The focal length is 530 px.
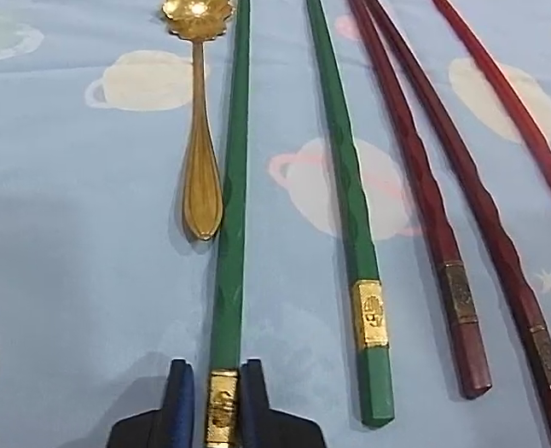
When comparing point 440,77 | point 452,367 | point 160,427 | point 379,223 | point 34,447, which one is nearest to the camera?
point 160,427

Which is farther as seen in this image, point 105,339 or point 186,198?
point 186,198

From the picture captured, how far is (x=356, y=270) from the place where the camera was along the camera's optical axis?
0.147 metres

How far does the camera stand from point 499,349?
14.3 centimetres

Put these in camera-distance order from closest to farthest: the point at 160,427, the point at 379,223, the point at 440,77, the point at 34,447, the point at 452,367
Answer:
the point at 160,427
the point at 34,447
the point at 452,367
the point at 379,223
the point at 440,77

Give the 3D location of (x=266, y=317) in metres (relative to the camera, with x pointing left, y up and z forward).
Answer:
(0.002, -0.025, 0.138)

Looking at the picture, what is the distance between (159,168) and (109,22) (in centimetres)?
8.1

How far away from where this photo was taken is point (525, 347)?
0.471 feet

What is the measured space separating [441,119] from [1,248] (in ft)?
0.512

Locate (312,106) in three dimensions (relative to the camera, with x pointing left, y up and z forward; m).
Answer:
(-0.014, 0.042, 0.184)

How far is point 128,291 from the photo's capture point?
13.6 cm

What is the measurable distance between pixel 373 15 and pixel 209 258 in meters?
0.144

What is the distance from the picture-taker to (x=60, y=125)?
0.163 m

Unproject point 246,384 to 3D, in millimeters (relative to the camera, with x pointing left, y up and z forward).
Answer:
(6, -35, 111)

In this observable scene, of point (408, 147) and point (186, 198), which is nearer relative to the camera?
point (186, 198)

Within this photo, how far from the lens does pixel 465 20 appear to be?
234 mm

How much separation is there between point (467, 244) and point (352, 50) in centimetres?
9.3

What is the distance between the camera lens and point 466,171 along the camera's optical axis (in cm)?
17.4

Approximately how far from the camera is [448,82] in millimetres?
204

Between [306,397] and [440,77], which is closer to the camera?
[306,397]

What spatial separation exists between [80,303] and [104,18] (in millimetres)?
127

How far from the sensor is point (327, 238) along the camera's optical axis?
15.5cm

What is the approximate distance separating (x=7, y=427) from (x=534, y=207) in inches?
7.16
